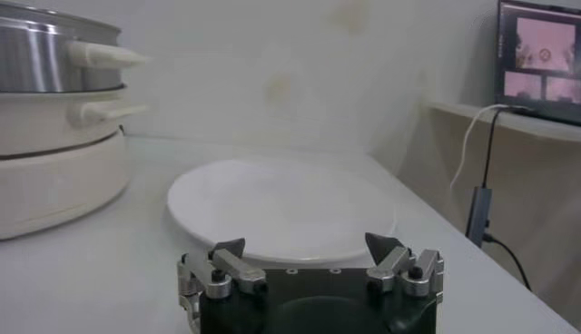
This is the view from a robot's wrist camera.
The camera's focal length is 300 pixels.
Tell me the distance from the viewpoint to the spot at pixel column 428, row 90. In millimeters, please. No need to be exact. By my estimate, the spot at pixel column 428, row 90 is 761 mm from the camera.
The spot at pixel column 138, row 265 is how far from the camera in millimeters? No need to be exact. The camera sees the spot at pixel column 138, row 265 at a depth of 294 mm.
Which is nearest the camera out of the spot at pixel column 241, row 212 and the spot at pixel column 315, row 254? Comparing how far the spot at pixel column 241, row 212 and the spot at pixel column 315, row 254 are from the camera, the nearer is the spot at pixel column 315, row 254.
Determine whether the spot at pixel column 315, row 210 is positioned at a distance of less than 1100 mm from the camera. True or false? true
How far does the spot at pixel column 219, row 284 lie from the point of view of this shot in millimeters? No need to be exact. The distance from the camera to the spot at pixel column 219, row 284 is 143 mm.
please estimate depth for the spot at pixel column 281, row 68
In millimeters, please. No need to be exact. The distance between the lens and the spot at pixel column 281, row 68 is 710 mm.
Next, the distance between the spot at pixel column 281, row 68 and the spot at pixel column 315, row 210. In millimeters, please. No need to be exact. The estimated distance from the spot at pixel column 315, row 210 to the spot at pixel column 281, row 68 is 411 mm.
